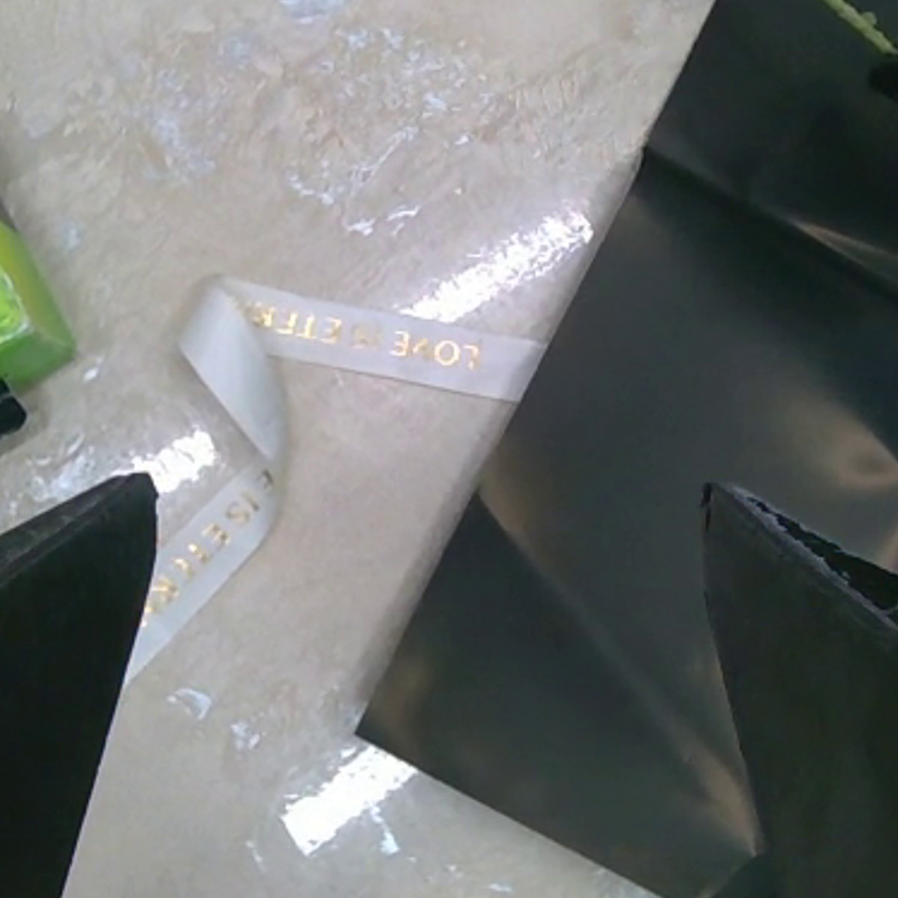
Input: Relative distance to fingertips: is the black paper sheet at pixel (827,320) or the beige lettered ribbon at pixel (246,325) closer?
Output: the beige lettered ribbon
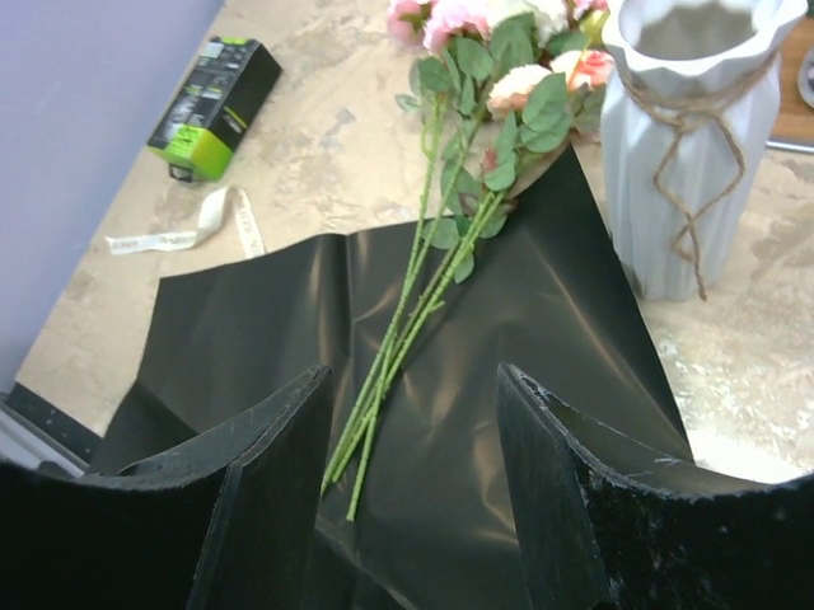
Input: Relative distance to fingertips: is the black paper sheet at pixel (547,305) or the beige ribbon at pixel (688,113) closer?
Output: the beige ribbon
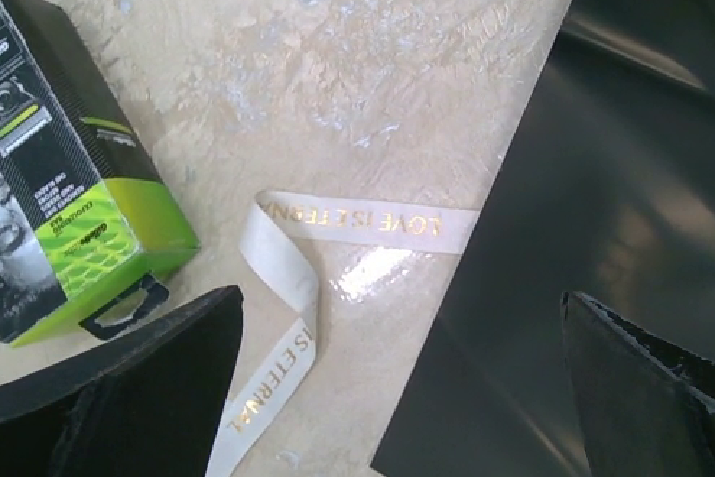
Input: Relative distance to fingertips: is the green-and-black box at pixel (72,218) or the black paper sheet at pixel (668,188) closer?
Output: the black paper sheet
